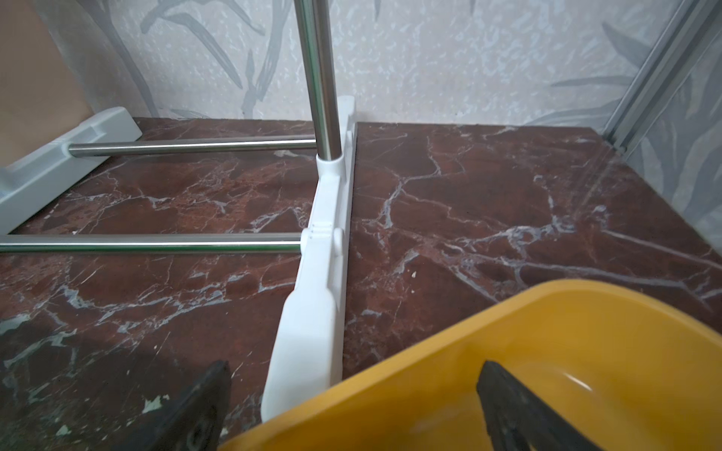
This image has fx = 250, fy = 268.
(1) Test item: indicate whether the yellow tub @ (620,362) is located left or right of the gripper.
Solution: right
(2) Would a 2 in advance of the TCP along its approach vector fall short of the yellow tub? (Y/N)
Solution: N
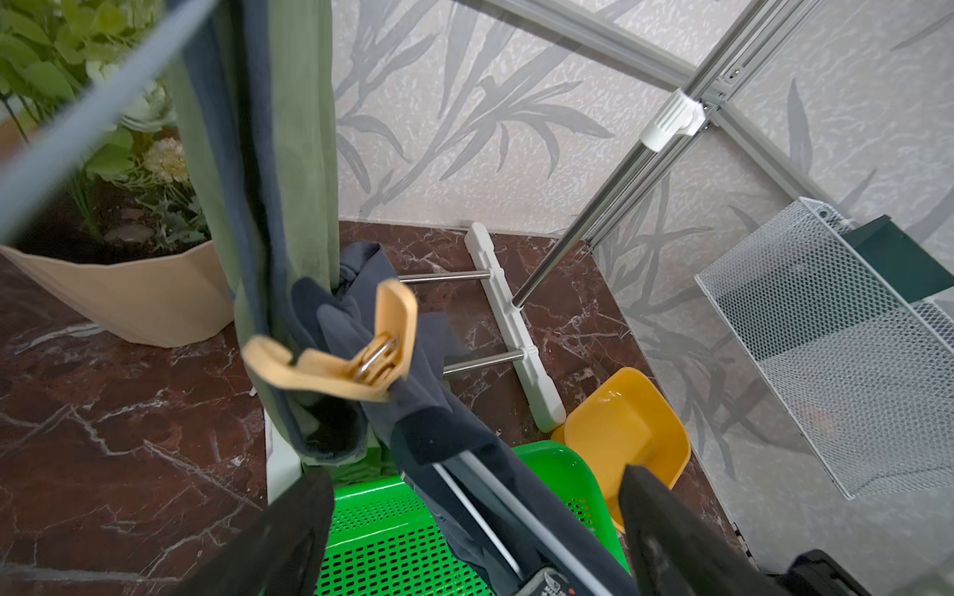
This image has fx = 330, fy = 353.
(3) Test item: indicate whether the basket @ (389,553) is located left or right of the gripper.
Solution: left
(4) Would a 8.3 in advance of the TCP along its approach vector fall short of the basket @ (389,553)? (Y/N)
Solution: N
